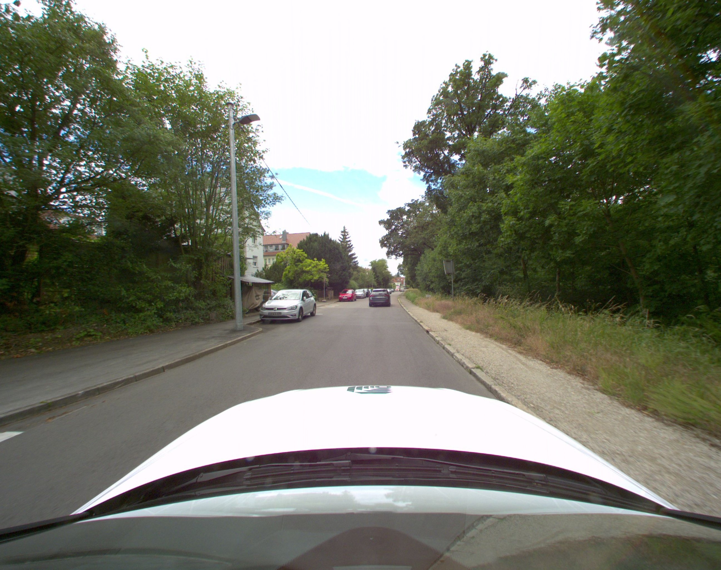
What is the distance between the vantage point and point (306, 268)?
2938 cm

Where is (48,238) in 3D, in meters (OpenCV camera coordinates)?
(-8.02, -1.11, 6.83)

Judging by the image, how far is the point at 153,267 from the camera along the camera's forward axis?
10649 mm

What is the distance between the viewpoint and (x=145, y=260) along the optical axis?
984 cm

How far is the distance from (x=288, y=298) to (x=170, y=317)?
5439 millimetres

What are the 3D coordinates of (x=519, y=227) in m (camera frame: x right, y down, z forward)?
(5.25, -1.89, 9.22)

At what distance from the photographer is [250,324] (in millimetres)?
11297

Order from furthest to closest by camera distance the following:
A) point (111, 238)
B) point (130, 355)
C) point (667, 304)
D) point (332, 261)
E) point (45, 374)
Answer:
point (332, 261)
point (667, 304)
point (111, 238)
point (130, 355)
point (45, 374)

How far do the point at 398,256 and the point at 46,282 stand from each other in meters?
51.2

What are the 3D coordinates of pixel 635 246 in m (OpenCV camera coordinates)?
(7.95, -1.08, 7.94)

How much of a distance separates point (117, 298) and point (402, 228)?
33.5m

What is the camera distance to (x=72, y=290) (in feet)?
26.0

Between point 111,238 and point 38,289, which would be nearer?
point 38,289

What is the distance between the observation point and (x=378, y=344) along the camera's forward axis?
7.33 meters

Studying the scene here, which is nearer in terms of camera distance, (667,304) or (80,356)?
(80,356)

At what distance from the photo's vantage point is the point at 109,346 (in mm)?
6709

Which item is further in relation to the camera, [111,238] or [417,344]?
[111,238]

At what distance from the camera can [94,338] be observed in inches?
287

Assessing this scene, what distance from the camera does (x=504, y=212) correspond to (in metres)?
10.4

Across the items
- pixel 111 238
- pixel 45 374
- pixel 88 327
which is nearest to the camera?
pixel 45 374

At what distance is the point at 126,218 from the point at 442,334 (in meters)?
10.2

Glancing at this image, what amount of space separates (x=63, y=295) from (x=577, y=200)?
14397 millimetres

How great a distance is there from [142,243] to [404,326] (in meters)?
10.1
